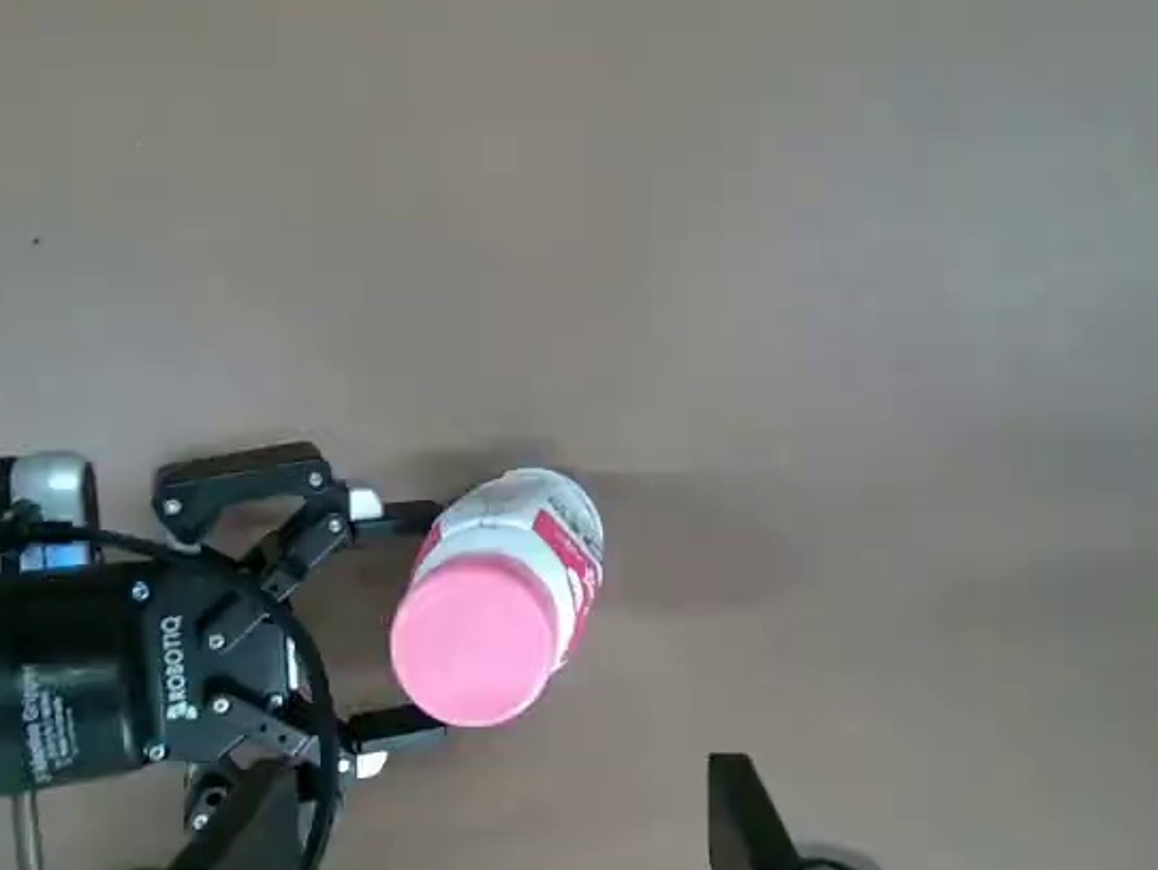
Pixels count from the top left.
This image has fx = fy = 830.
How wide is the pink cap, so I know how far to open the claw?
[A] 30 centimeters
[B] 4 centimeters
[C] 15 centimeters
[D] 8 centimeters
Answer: B
